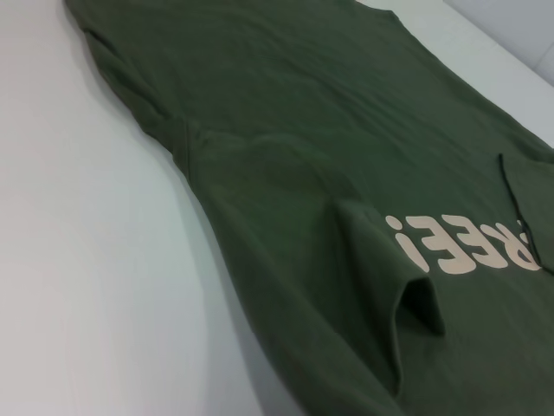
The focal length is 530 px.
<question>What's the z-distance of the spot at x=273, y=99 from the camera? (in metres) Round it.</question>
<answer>Around 0.44 m</answer>
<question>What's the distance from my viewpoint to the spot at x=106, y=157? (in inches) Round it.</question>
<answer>Around 12 in</answer>
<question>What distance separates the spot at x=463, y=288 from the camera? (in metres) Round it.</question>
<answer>Around 0.34 m</answer>
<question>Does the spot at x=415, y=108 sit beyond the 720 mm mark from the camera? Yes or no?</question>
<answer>No</answer>
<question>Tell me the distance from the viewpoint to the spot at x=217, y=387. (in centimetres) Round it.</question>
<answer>Around 22 cm</answer>
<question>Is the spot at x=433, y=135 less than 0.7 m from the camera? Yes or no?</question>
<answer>Yes</answer>
